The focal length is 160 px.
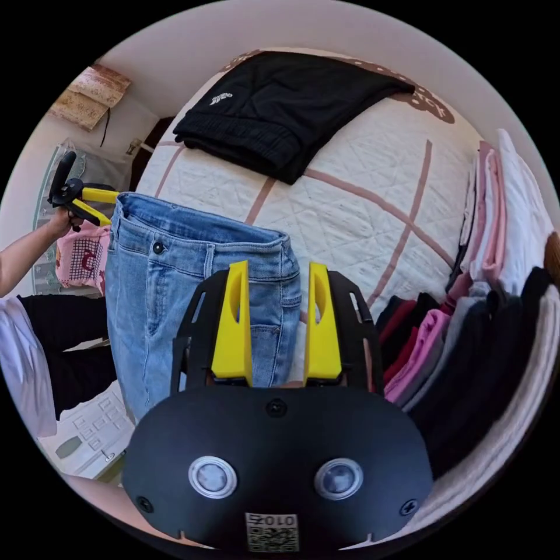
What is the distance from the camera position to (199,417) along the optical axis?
40 mm

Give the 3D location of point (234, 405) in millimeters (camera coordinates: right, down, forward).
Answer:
(-16, 39, 45)

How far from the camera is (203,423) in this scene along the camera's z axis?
39mm

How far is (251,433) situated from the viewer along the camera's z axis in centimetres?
3.8

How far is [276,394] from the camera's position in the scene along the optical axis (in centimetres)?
4.9

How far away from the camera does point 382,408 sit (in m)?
0.04

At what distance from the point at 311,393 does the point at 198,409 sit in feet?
0.13

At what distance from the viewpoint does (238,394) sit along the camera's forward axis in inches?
1.89

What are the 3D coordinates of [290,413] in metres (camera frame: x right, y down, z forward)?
(0.003, 0.041, 0.043)

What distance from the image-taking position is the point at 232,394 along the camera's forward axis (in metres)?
0.05

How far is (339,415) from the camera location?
0.138ft

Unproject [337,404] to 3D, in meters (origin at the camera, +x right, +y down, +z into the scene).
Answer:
(0.019, 0.040, 0.045)

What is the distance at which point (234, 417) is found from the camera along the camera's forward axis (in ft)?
0.14
